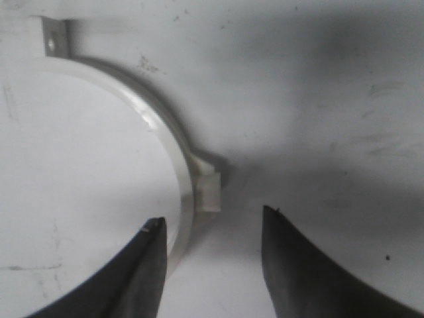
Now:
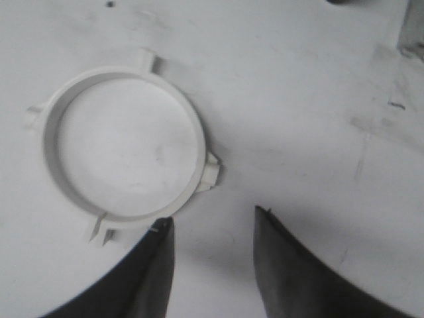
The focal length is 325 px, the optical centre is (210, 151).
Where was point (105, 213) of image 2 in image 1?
out of view
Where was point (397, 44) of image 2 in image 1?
out of view
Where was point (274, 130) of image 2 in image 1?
out of view
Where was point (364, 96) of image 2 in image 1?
out of view
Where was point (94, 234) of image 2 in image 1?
out of view
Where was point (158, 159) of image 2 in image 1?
out of view
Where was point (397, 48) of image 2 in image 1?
out of view
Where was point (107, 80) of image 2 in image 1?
out of view
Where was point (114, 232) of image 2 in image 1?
out of view
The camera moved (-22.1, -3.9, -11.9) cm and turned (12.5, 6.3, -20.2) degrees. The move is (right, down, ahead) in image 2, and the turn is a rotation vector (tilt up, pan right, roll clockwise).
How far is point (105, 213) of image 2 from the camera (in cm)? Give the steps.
Same point in image 1: out of view, so can't triangulate
Depth ≈ 25.3 cm
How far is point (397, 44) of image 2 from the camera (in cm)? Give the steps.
Same point in image 1: out of view, so can't triangulate
Depth ≈ 26.2 cm
